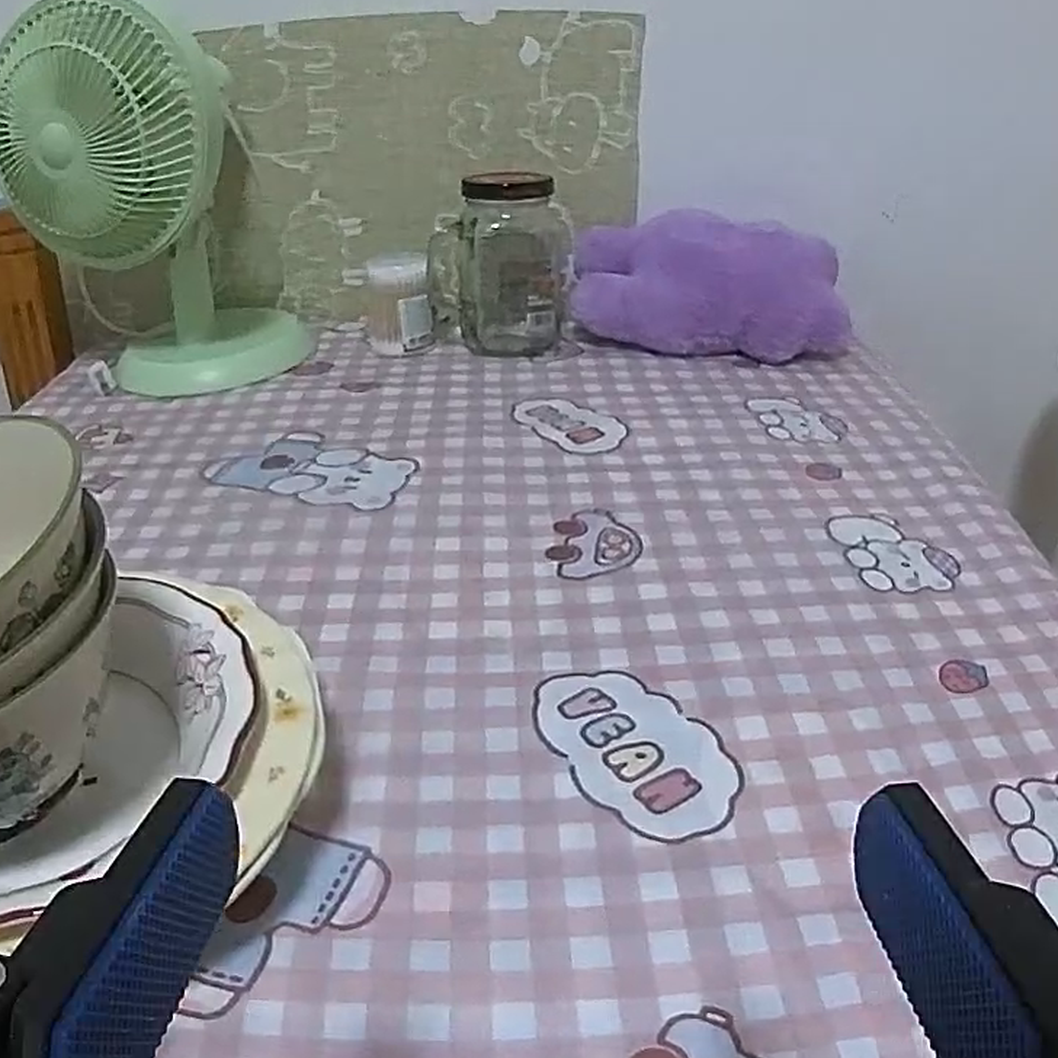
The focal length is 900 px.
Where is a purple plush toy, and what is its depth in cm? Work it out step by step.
Pixel: (683, 281)
Opposite edges: (578, 273), (839, 295)
Size in the image = √((839 − 578)² + (295 − 273)²) = 262 px
True size ≈ 21.7 cm
Depth = focal length × true size ÷ size in the image = 900 × 21.7 ÷ 262 = 74.5 cm
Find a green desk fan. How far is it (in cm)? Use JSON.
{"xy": [102, 103], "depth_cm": 48.5}
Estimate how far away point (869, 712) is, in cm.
34.4
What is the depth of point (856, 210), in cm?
73.6
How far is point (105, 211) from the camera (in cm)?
53.8
